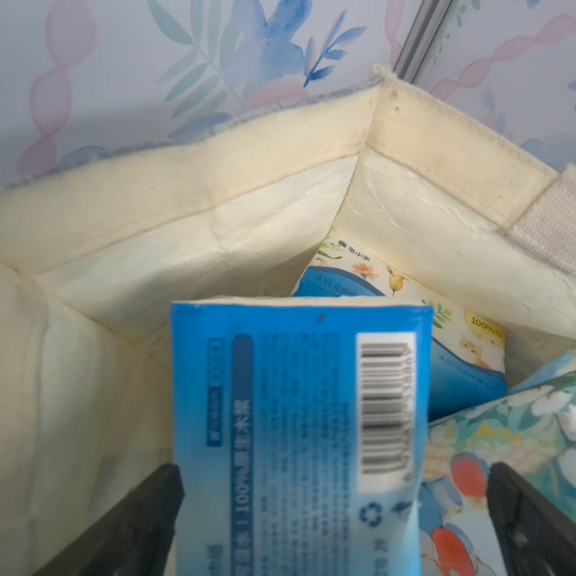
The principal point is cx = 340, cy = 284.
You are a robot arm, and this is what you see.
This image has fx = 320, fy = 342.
Report the 3D vector pointing from the gripper's fingertips to the blue pack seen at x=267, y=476. Axes: x right, y down, z forward. Units: cm.
[-1.9, -0.2, -0.4]

